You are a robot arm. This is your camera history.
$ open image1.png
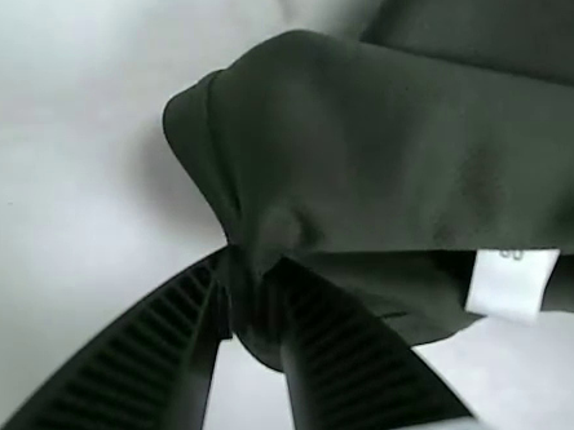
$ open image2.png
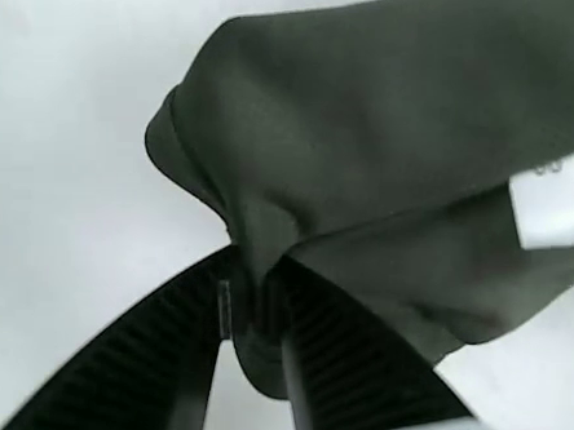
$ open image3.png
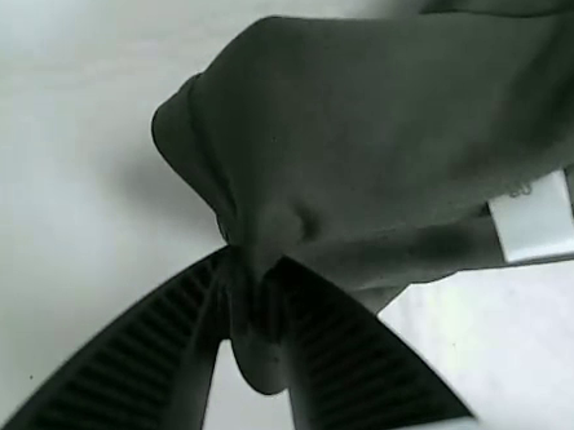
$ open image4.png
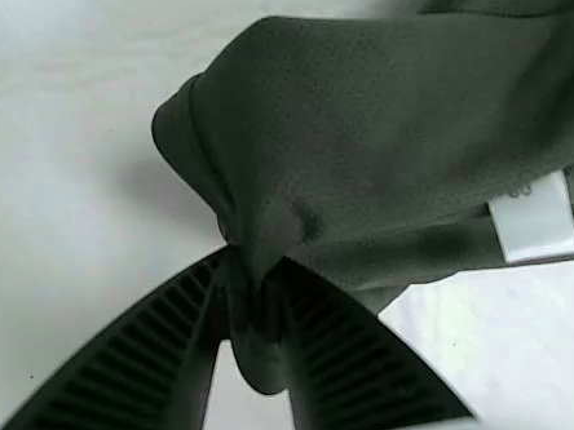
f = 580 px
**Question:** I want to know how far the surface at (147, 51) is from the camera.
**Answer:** 19.5 centimeters

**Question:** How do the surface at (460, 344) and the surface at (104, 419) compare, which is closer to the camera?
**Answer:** The surface at (104, 419)

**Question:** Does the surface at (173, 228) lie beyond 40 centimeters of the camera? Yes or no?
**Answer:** No

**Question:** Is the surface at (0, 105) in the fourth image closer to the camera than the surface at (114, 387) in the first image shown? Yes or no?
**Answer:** No

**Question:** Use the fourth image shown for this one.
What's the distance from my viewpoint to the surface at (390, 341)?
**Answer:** 10.1 centimeters

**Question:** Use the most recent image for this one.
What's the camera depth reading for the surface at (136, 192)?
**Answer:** 21.4 centimeters

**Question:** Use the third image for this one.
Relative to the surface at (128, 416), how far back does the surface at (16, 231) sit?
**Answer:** 13.8 centimeters

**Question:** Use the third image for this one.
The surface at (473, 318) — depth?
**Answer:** 22.3 centimeters

